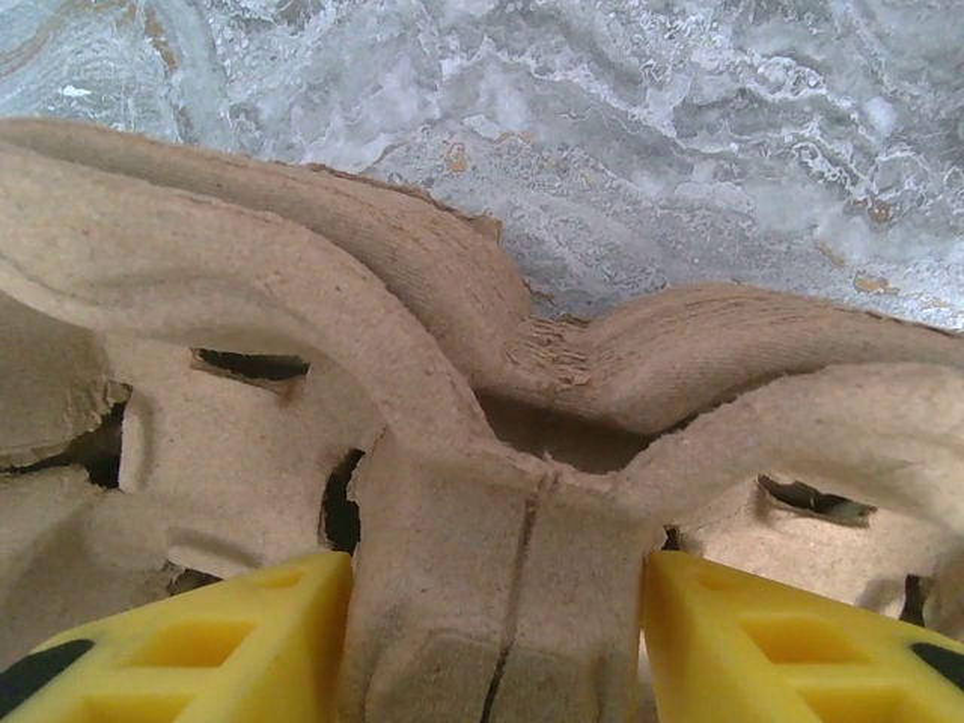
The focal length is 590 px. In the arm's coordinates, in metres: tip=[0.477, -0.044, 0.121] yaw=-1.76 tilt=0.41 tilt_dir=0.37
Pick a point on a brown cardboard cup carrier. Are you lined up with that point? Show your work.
Brown cardboard cup carrier: at (497, 588)
Going straight down, the gripper lands at: (497, 584)
Offset right in the image ≈ 0.006 m
Offset up in the image ≈ 0.014 m
Image right, in the arm's axes = (cos(yaw), sin(yaw)) = (cos(-1.76), sin(-1.76)) = (-0.188, -0.982)
Image up, in the arm's axes = (-sin(yaw), cos(yaw)) = (0.982, -0.188)
Move = offset right × image right + offset up × image up = 0.006 × (-0.188, -0.982) + 0.014 × (0.982, -0.188) = (0.013, -0.009) m
Goal = tip + move = (0.477, -0.044) + (0.013, -0.009) = (0.490, -0.053) m
Distance to move = √(0.013² + (-0.009)²) = 0.016 m
Lined up (within 0.02 m)? 0.016 < 0.02, so yes
